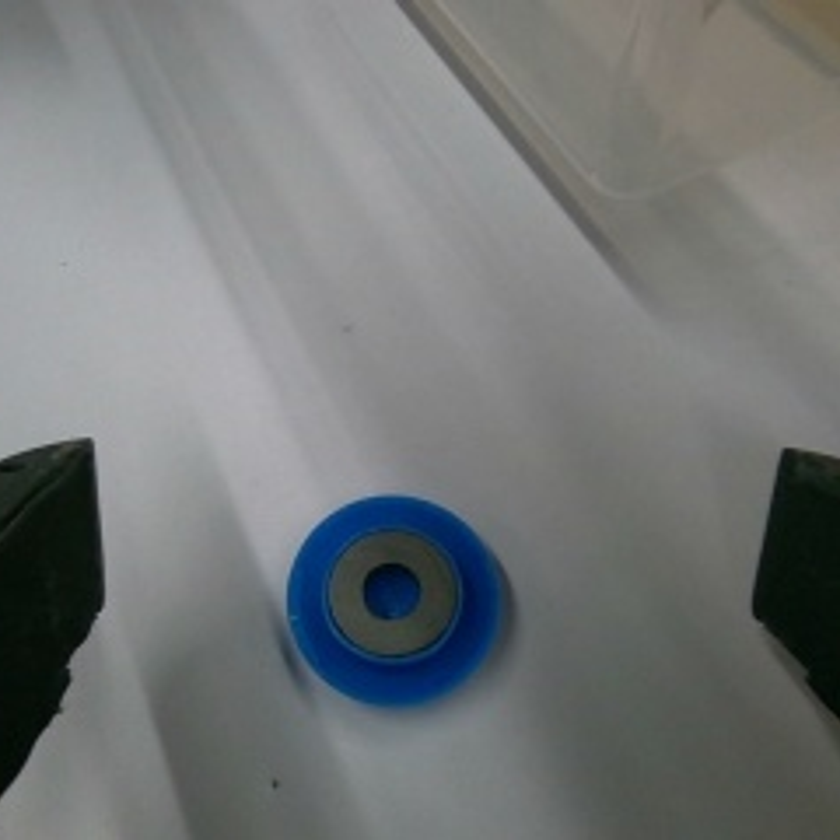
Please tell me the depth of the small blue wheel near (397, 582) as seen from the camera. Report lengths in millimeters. 105 mm
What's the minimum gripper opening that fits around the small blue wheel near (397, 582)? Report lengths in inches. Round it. 1 in
